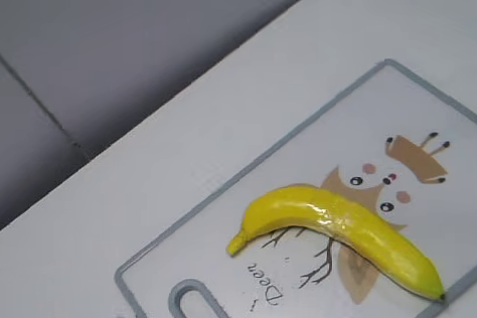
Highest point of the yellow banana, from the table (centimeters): 3.8
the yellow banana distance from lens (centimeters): 42.0
